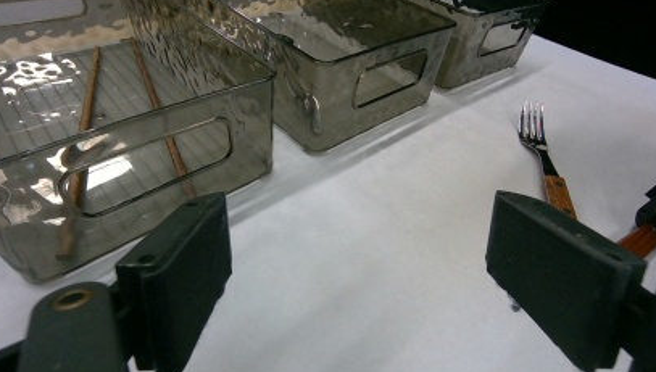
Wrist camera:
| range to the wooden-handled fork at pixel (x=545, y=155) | 12 in |
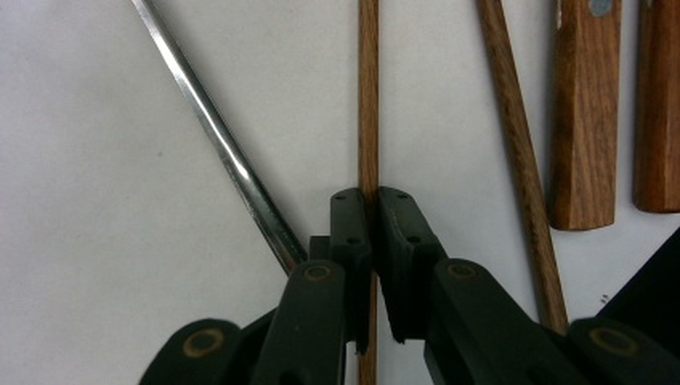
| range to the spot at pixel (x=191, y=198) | 4 in |
